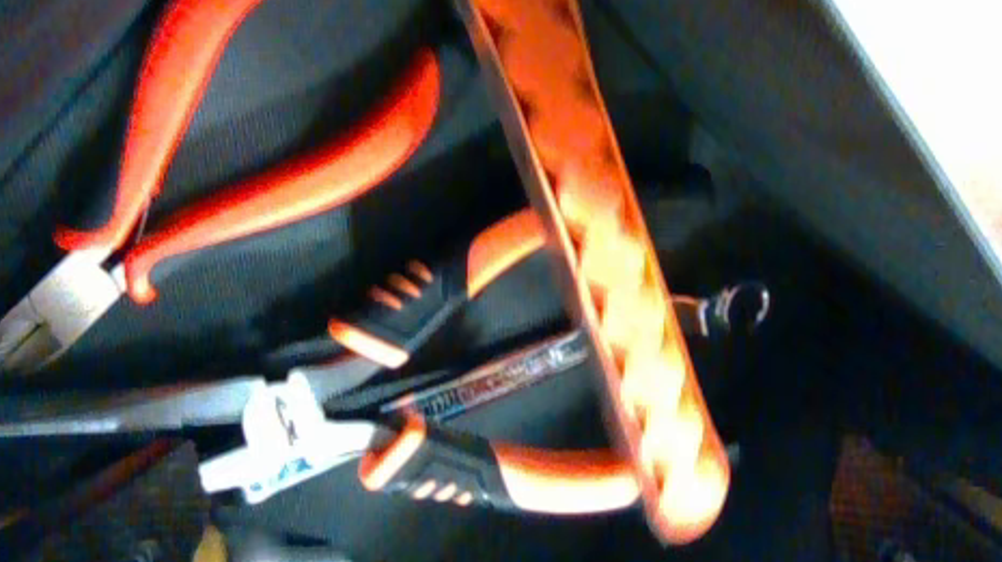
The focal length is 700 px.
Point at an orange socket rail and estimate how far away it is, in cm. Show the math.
Location: (518, 1)
Edge pixels: (551, 238), (639, 210)
Size in pixels = √((639 − 551)² + (238 − 210)²) = 92 px
Actual size ≈ 1.8 cm
Depth = focal length × actual size ÷ size in pixels = 700 × 1.8 ÷ 92 = 13.7 cm
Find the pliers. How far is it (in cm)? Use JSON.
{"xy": [328, 177], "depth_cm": 14.0}
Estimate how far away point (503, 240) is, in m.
0.15
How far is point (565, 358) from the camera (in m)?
0.18
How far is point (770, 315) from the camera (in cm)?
19.2
